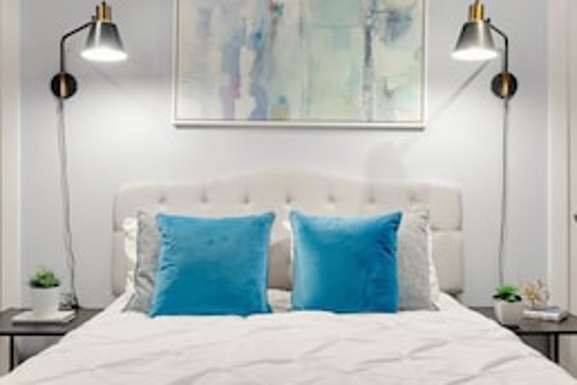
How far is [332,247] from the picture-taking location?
2.74 m

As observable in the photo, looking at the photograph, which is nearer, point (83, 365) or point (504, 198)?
point (83, 365)

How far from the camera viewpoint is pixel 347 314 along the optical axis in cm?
264

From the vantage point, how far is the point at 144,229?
293cm

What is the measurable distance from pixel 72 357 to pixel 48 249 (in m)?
1.54

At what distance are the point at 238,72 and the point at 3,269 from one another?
145 cm

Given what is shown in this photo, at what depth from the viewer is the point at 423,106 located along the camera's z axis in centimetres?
342

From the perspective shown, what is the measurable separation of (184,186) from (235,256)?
0.77 m

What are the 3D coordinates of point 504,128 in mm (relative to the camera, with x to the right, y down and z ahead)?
(1017, -300, 3442)

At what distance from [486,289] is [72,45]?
7.45 feet

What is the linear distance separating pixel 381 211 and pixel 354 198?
0.14m

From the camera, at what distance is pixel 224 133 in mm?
3434

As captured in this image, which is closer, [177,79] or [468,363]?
[468,363]

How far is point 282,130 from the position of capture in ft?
11.2

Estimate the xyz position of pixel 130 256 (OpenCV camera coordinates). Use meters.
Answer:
(-0.71, 0.29, 3.26)

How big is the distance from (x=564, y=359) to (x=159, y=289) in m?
1.97

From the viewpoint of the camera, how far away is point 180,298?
2.65m

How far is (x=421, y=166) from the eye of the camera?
11.2ft

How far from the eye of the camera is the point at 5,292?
11.3 feet

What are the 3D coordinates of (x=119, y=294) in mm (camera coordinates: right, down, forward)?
(-783, 472, 3375)
